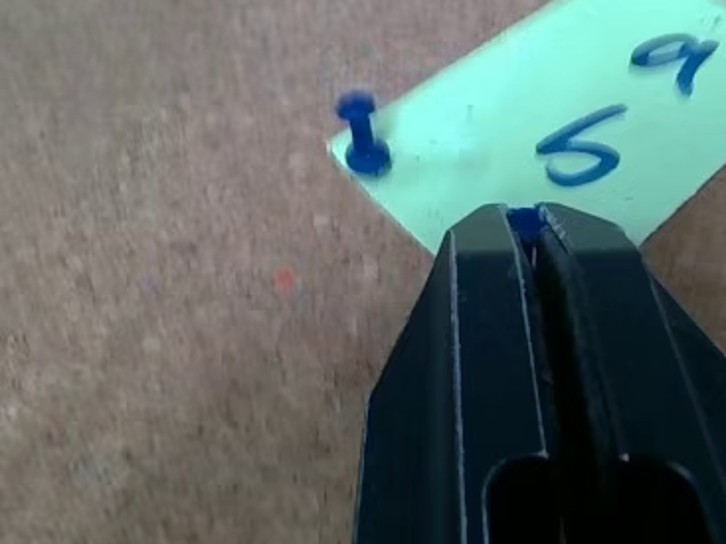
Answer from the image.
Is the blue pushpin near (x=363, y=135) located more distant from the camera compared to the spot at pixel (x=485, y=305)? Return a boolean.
True
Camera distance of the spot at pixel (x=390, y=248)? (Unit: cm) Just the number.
12
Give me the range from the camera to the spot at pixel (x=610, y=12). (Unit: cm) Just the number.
14
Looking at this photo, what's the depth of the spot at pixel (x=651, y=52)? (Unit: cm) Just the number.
13
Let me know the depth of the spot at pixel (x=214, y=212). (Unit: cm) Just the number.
13
